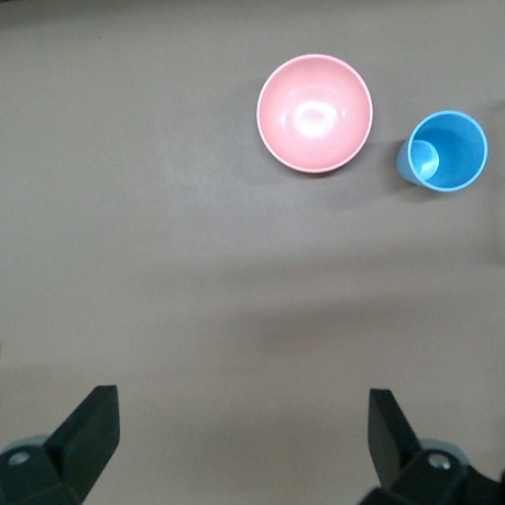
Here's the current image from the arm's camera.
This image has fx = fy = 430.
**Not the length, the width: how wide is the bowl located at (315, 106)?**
5.3 in

